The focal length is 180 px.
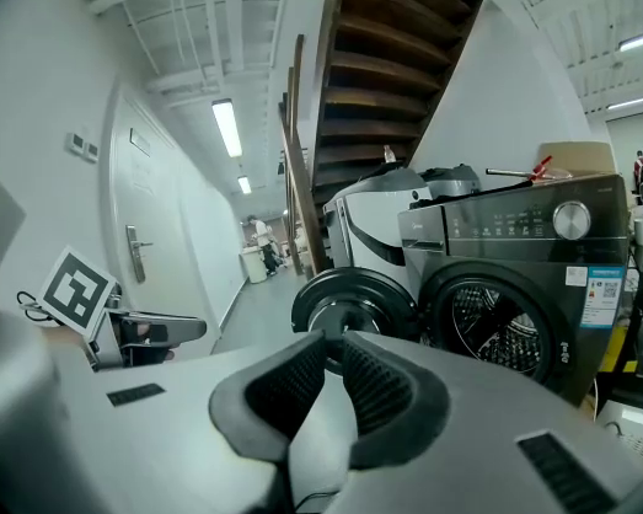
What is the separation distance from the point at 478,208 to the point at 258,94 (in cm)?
267.7

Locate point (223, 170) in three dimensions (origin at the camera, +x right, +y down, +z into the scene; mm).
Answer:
(-2238, -1910, 3677)

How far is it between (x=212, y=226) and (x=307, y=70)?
8.723 ft

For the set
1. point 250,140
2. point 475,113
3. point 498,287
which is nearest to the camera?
point 498,287

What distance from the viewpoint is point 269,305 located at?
9.466 ft

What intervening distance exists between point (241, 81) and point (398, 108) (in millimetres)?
1762

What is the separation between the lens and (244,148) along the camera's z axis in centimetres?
303.9

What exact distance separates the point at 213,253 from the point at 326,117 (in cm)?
247.5

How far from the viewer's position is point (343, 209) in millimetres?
1109

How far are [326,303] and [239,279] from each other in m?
3.75

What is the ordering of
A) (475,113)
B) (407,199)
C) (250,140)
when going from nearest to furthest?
1. (407,199)
2. (475,113)
3. (250,140)

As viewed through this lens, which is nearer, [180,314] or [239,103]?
[180,314]

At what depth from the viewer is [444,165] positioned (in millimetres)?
1592

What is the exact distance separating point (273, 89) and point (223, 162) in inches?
90.36

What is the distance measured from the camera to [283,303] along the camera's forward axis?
2.88 meters

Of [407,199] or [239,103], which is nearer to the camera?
[407,199]

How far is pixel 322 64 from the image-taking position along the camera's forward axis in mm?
906

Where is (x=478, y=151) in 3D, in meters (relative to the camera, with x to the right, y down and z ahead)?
(1.439, -0.932, 1.224)

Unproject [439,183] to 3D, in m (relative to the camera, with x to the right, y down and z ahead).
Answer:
(0.899, -0.544, 1.204)

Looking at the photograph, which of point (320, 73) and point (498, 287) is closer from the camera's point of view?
point (498, 287)

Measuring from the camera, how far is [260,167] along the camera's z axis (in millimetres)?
3992

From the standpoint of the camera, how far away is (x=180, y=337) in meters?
0.18

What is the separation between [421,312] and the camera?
62.0cm
